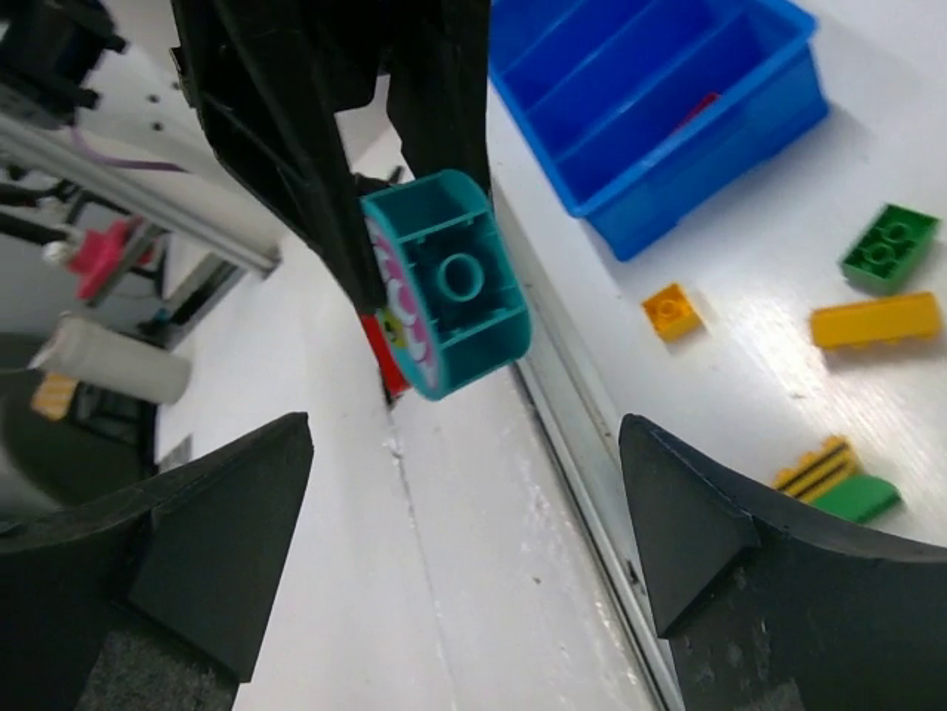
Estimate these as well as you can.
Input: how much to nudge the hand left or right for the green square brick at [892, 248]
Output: From here, 0.254 m to the right.
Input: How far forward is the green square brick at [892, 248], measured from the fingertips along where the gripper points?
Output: 0.196 m or so.
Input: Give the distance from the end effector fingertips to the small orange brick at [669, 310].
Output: Around 0.323 m, I'd say.
